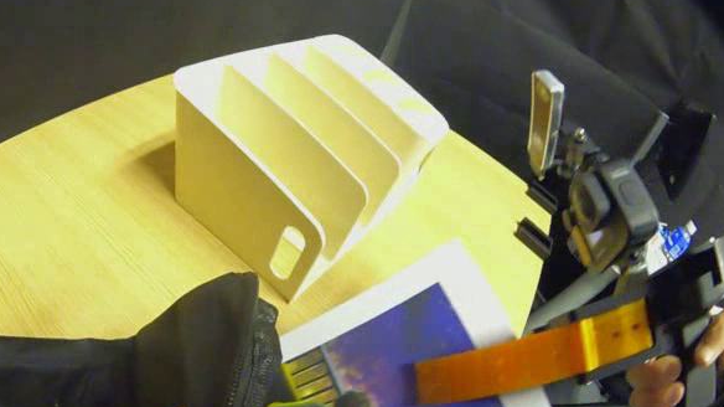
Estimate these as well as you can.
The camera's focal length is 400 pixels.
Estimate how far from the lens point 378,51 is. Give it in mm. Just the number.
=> 1202
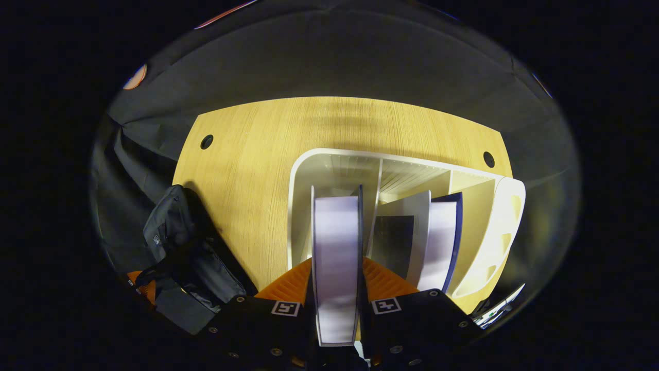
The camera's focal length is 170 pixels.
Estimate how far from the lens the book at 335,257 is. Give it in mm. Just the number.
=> 112
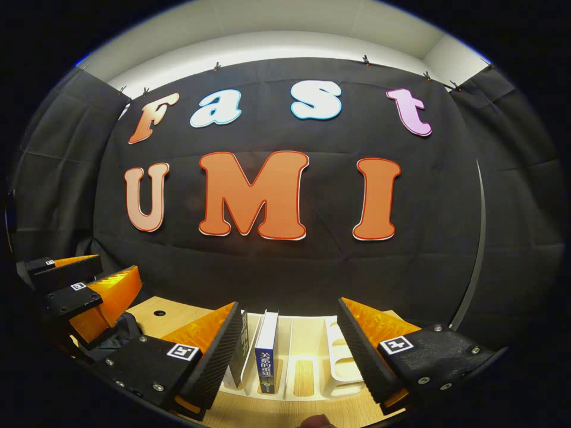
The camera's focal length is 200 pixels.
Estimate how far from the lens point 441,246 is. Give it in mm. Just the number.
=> 522
